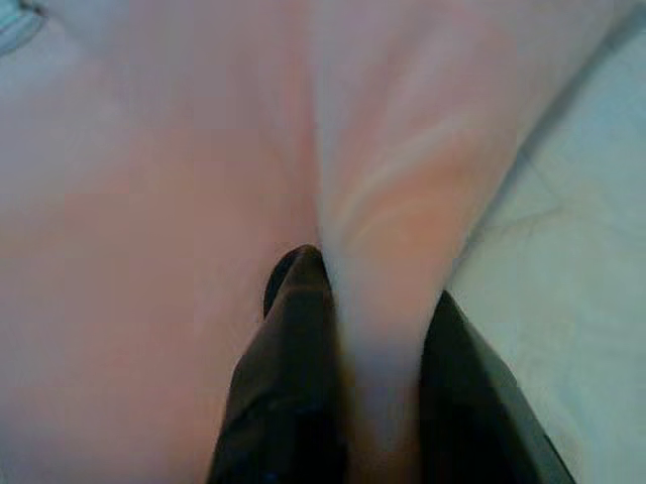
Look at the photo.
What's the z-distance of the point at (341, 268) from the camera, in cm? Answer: Around 7cm.
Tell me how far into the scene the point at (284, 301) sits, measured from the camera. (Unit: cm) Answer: Around 7cm.
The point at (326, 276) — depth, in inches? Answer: Around 3in.
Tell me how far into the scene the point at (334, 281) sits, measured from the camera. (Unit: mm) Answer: Around 71mm.
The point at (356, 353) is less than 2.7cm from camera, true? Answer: No.
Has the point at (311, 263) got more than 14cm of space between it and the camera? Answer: No.
